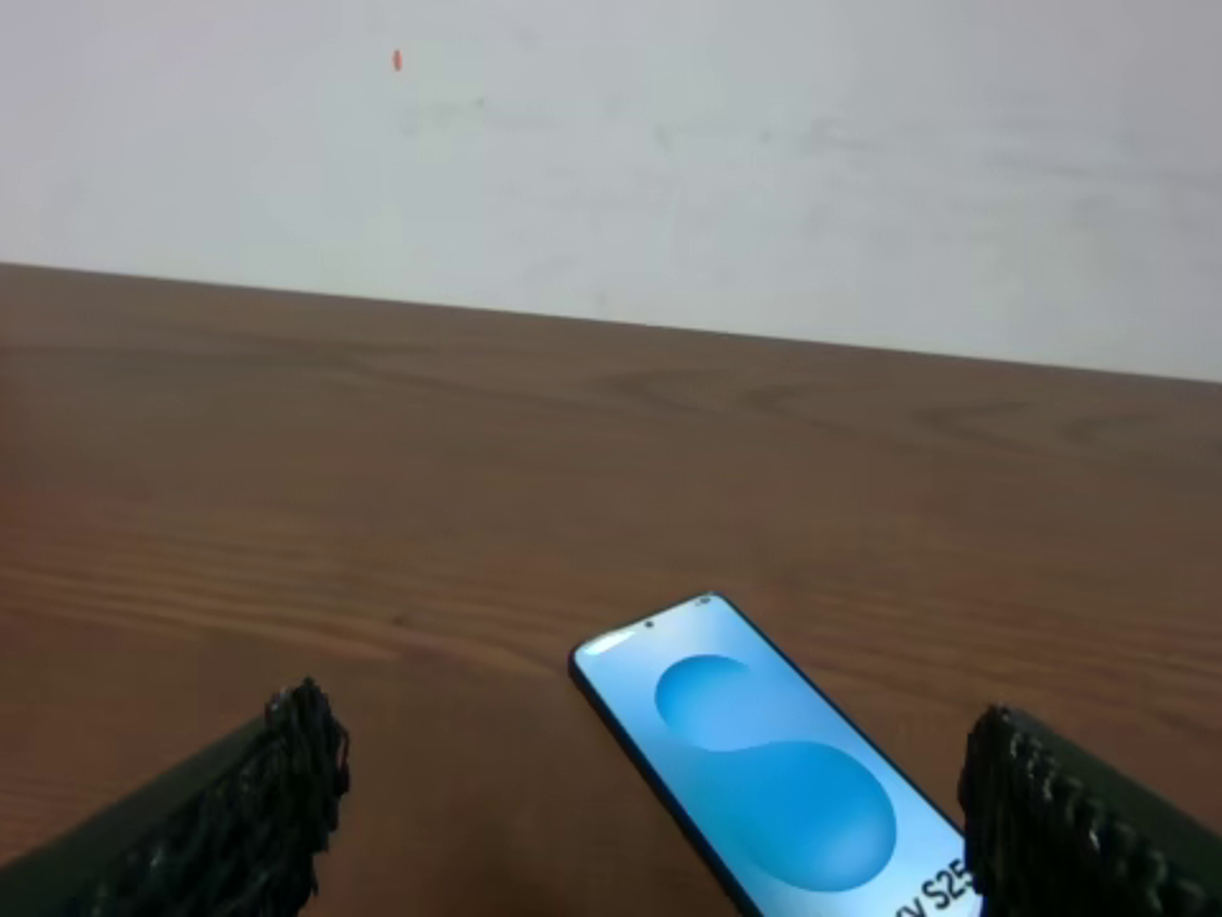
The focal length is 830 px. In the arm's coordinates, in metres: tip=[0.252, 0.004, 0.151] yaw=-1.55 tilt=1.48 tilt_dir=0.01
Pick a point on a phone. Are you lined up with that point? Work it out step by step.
Phone: pixel (826, 841)
Spot straight below the gripper: below the picture
Error right in the picture ≈ 0.068 m
Error up in the picture ≈ 0.095 m
Picture right, in the arm's axes = (cos(yaw), sin(yaw)) = (cos(-1.55), sin(-1.55)) = (0.021, -1.000)
Picture up, in the arm's axes = (-sin(yaw), cos(yaw)) = (1.000, 0.021)
Move = error right · picture right + error up · picture up = 0.068 · (0.021, -1.000) + 0.095 · (1.000, 0.021) = (0.096, -0.066) m
Goal = tip + move = (0.252, 0.004) + (0.096, -0.066) = (0.348, -0.062) m
Distance to move = √(0.096² + (-0.066)²) = 0.116 m
Lined up (within 0.02 m)? 0.116 ≥ 0.02, so no
